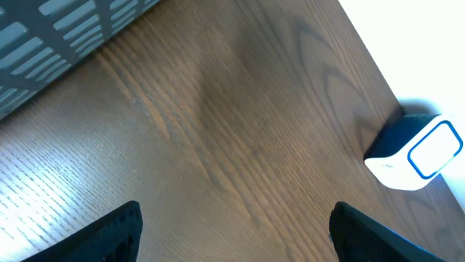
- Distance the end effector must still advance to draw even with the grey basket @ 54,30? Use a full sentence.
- Projected onto the approach axis, the distance from the fingertips to the grey basket @ 54,30 comes to 2.8 in.
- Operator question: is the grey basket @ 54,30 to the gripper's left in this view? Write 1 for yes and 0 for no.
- 1
